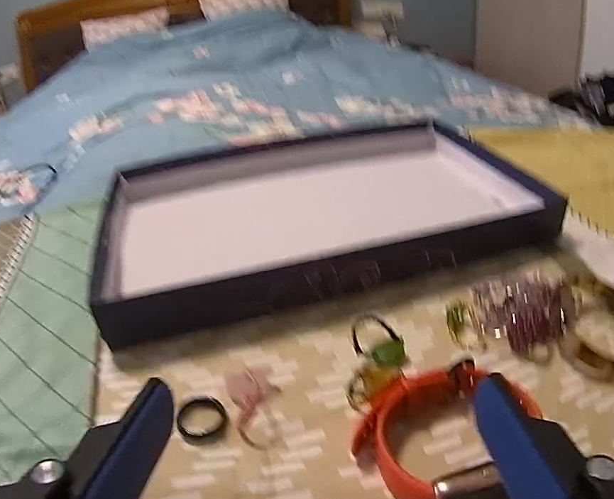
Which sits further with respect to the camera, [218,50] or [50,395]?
[218,50]

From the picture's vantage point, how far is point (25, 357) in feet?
0.682

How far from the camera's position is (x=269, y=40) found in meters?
1.683

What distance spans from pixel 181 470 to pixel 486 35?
283.8cm

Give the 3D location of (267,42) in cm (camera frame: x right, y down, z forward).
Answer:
(-16.6, -85.4, 166.4)

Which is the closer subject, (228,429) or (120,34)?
(228,429)

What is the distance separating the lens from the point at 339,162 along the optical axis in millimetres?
398

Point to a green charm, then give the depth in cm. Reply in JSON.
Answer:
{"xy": [385, 351], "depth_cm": 20.5}

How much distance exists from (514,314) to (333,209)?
0.158 meters

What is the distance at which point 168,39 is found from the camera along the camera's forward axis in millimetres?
1752

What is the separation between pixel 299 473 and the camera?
152mm

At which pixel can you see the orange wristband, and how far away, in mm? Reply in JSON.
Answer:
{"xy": [432, 444], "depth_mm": 158}

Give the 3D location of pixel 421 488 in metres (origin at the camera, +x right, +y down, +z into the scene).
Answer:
(0.037, 0.079, 0.126)

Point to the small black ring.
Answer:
(202, 418)

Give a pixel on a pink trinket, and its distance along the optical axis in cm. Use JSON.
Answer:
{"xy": [251, 392], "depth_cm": 18.9}

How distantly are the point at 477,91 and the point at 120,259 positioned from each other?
1004 millimetres

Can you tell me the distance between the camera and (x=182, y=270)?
0.269m

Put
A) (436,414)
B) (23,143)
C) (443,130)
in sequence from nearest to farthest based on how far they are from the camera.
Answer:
(436,414)
(443,130)
(23,143)

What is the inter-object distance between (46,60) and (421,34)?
2.158m

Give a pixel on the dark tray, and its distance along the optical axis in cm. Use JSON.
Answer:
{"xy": [319, 296], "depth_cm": 24.3}

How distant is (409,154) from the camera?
413 mm

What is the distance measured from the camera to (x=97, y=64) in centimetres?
161.4
